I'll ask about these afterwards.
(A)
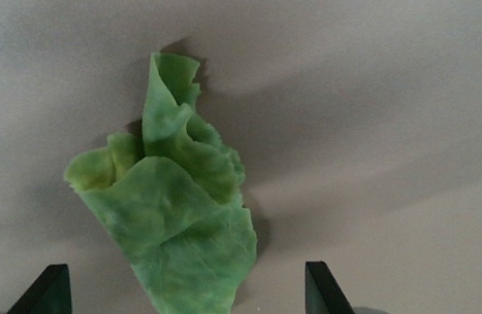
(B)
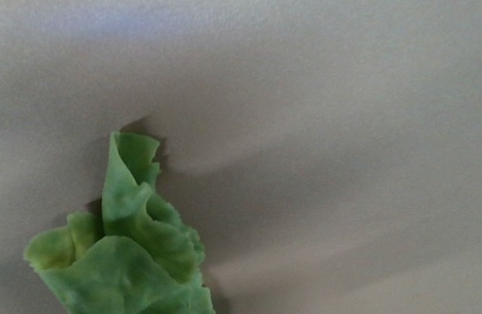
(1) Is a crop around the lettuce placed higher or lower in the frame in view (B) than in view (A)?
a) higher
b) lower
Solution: b
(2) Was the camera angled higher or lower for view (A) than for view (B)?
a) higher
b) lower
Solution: b
